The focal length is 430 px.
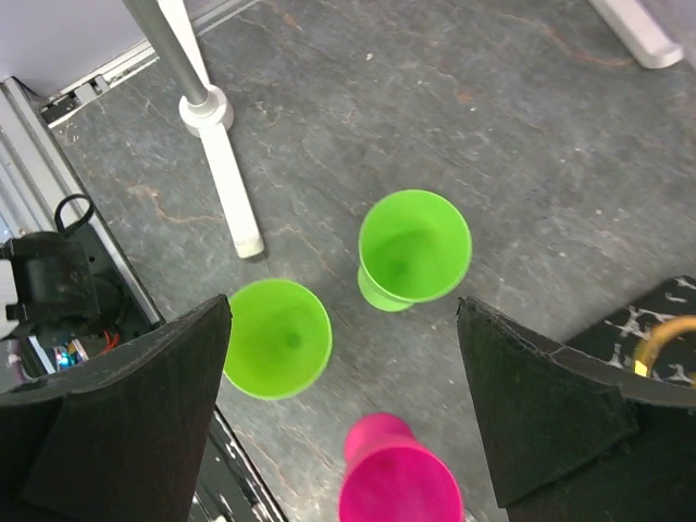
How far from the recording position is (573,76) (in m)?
0.522

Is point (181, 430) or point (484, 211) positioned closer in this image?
point (181, 430)

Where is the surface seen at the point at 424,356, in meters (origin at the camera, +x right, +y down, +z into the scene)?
(0.083, 0.101, 0.458)

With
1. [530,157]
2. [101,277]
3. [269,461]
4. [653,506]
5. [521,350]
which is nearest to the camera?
[653,506]

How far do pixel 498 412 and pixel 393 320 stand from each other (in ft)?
1.159

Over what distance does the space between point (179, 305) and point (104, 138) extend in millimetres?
226

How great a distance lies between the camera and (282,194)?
0.492 m

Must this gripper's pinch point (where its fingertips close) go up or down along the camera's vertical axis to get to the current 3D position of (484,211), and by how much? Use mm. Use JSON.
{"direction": "up", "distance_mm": 75}

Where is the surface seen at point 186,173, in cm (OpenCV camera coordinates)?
(-18.9, -10.4, 49.7)

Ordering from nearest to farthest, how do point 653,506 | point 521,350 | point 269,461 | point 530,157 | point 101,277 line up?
1. point 653,506
2. point 521,350
3. point 269,461
4. point 101,277
5. point 530,157

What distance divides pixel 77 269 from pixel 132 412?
32.9cm

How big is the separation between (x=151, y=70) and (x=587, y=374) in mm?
590

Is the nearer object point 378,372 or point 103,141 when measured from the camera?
point 378,372

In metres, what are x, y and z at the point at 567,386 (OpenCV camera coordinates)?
(0.041, 0.023, 0.078)

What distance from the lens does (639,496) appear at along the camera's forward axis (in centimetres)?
6.3

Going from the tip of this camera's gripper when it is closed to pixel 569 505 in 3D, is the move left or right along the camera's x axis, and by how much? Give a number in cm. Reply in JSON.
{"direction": "right", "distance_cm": 4.5}

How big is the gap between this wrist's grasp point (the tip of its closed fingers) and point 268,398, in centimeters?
17.0

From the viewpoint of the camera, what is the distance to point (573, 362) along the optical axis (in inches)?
3.51

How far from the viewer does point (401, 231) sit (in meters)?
0.368

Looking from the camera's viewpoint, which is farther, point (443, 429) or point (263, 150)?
point (263, 150)

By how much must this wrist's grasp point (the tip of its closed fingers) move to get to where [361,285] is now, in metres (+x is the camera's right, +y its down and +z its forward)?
(0.017, 0.008, 0.318)

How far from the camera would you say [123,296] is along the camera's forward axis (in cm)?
45.6

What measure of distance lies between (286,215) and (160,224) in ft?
0.476

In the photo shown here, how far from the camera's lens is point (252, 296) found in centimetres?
31.7

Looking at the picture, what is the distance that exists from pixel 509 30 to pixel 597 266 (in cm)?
31.4

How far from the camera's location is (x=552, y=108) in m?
0.514

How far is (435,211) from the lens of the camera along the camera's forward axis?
336 millimetres
